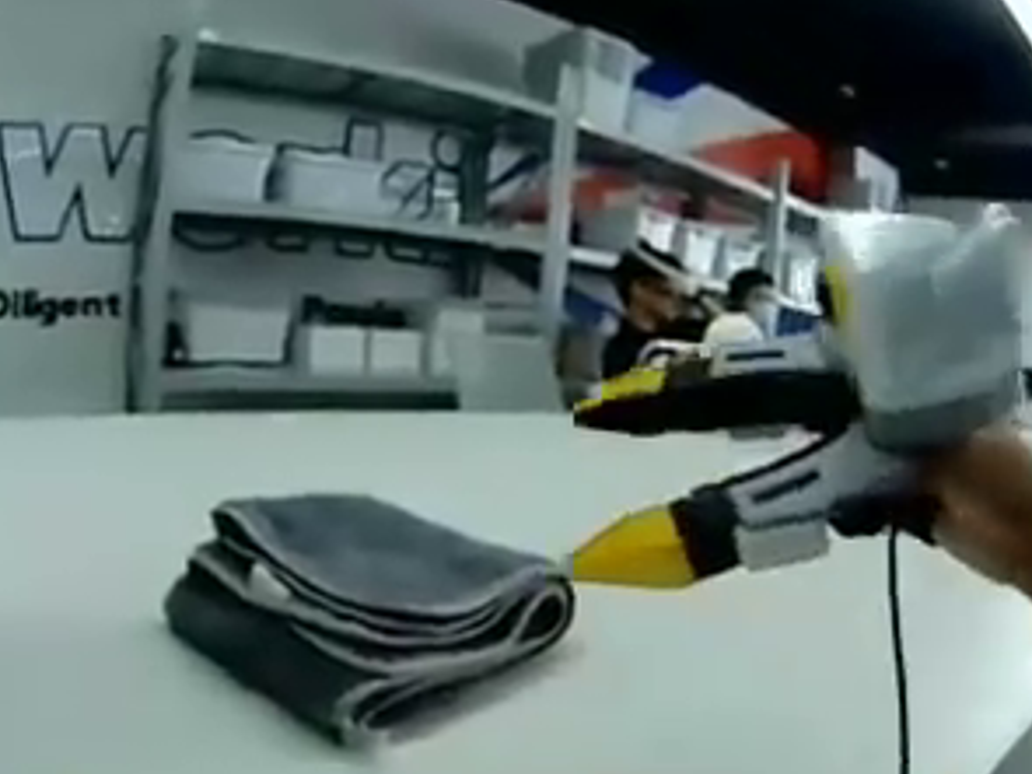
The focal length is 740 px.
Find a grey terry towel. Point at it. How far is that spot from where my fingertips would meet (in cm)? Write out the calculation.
Where the fingertips would meet: at (460, 770), depth ≈ 12.4 cm
Grey terry towel: at (348, 607), depth ≈ 34.6 cm
Ahead = object depth - fingertip depth = 34.6 - 12.4 = 22.2 cm
Right of the fingertips ≈ -5.8 cm
Down from the fingertips ≈ 0.8 cm
Straight-line distance = sqrt(ahead^2 + right^2 + down^2) = sqrt(22.2^2 + (-5.8)^2 + 0.8^2) = 23.0 cm
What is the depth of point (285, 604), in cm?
35.3
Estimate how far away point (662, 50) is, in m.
3.662
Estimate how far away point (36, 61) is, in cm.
208.6
